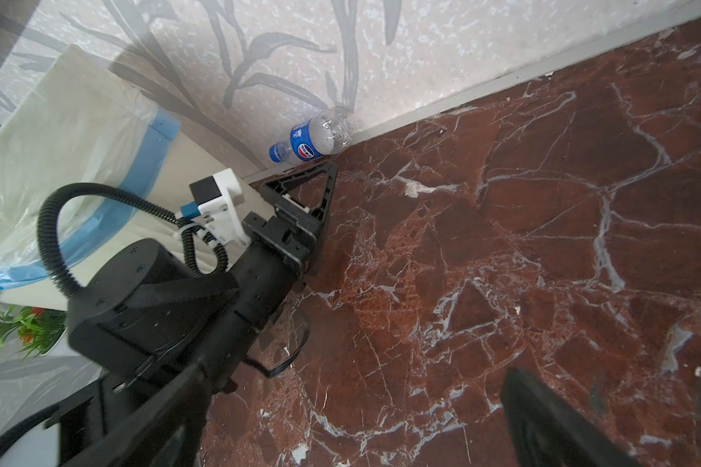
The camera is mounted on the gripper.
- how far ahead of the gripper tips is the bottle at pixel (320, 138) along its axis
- 14.8 inches
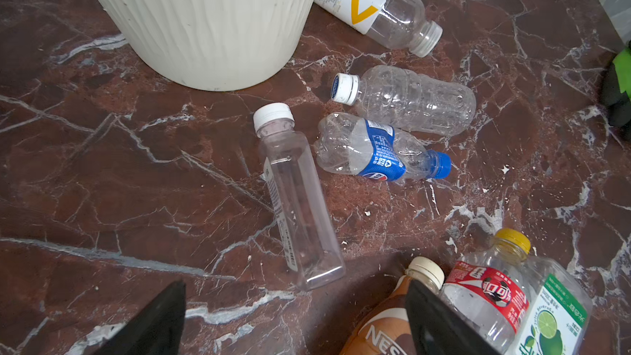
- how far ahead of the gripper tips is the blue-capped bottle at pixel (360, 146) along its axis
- 6.3 inches
